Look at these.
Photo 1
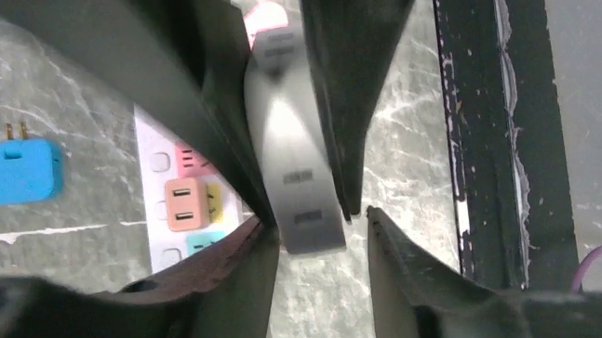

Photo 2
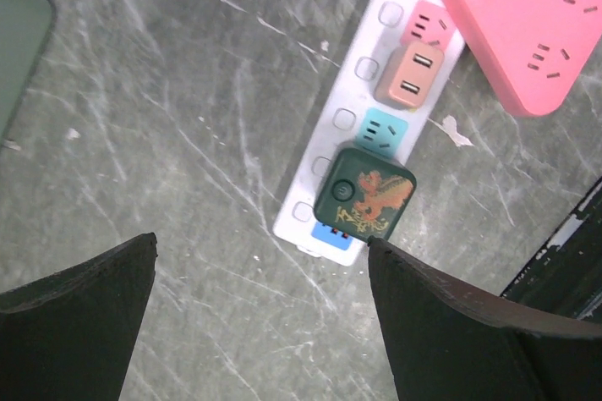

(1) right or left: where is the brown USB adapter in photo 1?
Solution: left
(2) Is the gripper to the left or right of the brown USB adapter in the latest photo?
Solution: left
